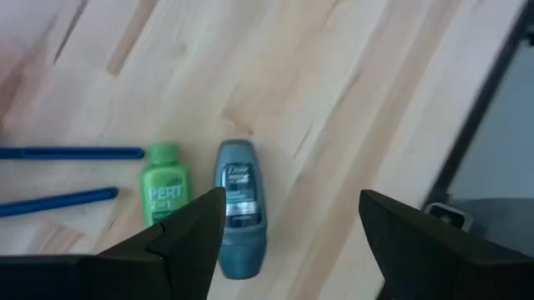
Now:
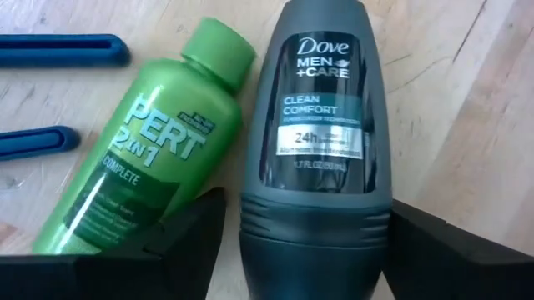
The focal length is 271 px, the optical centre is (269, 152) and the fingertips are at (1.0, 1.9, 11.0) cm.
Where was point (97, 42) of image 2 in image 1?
[131, 151]
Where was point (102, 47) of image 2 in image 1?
[134, 153]
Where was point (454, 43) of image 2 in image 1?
[293, 149]
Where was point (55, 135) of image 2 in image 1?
[109, 192]
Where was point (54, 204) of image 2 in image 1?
[105, 222]
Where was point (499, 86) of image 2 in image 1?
[315, 167]
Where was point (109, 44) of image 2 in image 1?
[137, 152]
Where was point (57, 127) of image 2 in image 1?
[110, 188]
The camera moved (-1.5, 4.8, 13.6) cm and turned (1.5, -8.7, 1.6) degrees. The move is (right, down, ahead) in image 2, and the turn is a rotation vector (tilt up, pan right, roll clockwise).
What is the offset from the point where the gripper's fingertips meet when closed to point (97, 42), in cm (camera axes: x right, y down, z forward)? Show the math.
Match in image 1: (131, 151)
Lens distortion: small
Without the rotation = (131, 151) rotated by (-1.5, 8.7, -1.6) degrees = (180, 161)
Parallax in y = 161 − 42 = 119 px
Pixels from centre = 161 − 152 = 9 px
Depth = (focal length × move down − pixels from centre × move ahead) ÷ parallax = (271 × 4.8 − 9 × 13.6) ÷ 119 = (1300.8 − 122.4) ÷ 119 = 1178.4 ÷ 119 = 9.9 cm
Right of the camera = (x − centre x) × depth ÷ focal length = (97 − 269) × 9.9 ÷ 271 = -6.3 cm
Down from the camera = (y − centre y) × depth ÷ focal length = (42 − 152) × 9.9 ÷ 271 = -4.0 cm
From the fingertips = (right, down, depth) − fingertips = (-6.3, -4.0, 9.9) − (1.0, 1.9, 11.0) = (-7.3, -5.9, -1.1) cm
Is that point where the fingertips would close? no
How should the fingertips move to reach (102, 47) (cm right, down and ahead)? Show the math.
Match in image 1: (134, 153)
Lens distortion: small
Without the rotation = (134, 153) rotated by (-1.5, 8.7, -1.6) degrees = (182, 163)
Parallax in y = 163 − 47 = 116 px
Pixels from centre = 163 − 152 = 11 px
Depth = (focal length × move down − pixels from centre × move ahead) ÷ parallax = (271 × 4.8 − 11 × 13.6) ÷ 116 = (1300.8 − 149.6) ÷ 116 = 1151.2 ÷ 116 = 9.9 cm
Right of the camera = (x − centre x) × depth ÷ focal length = (102 − 269) × 9.9 ÷ 271 = -6.1 cm
Down from the camera = (y − centre y) × depth ÷ focal length = (47 − 152) × 9.9 ÷ 271 = -3.8 cm
From the fingertips = (right, down, depth) − fingertips = (-6.1, -3.8, 9.9) − (1.0, 1.9, 11.0) = (-7.1, -5.7, -1.1) cm
Is that point where the fingertips would close? no
